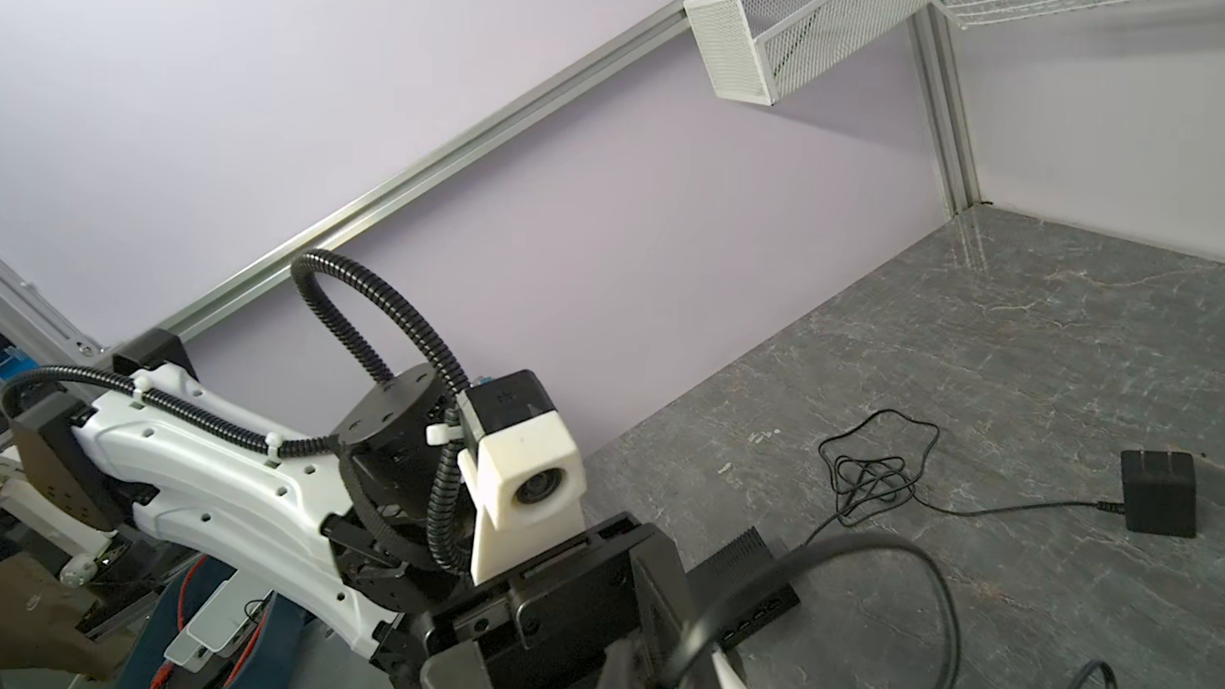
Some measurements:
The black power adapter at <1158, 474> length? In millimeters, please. Looks like 54mm.
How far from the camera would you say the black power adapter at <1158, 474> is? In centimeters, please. Roughly 35cm.
